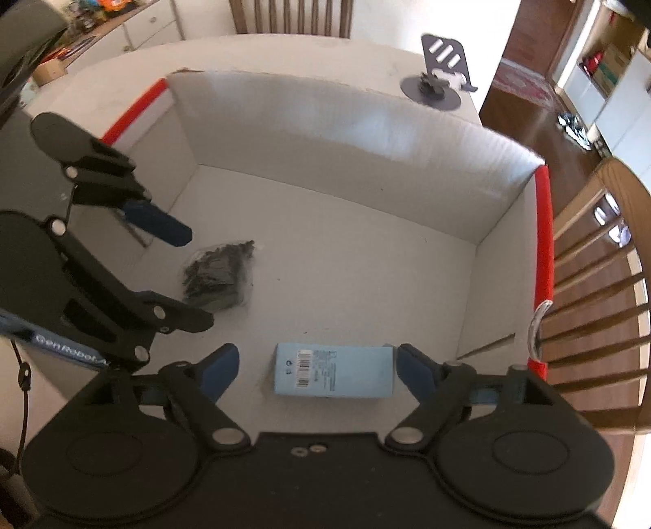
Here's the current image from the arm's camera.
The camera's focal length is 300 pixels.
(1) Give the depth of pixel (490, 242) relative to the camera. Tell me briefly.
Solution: Roughly 8.1 inches.
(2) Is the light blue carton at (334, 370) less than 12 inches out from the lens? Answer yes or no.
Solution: Yes
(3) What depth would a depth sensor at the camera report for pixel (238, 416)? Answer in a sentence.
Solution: Its depth is about 7.5 inches.
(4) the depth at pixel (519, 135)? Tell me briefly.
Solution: About 54.4 inches from the camera.
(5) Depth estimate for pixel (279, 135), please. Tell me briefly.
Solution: 8.3 inches or so.
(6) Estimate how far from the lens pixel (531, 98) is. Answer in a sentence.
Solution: The camera is 61.7 inches from pixel (531, 98).
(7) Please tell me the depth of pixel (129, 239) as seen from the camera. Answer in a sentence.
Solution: It's 8.4 inches away.
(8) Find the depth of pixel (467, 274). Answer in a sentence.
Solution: It's about 8.9 inches away.
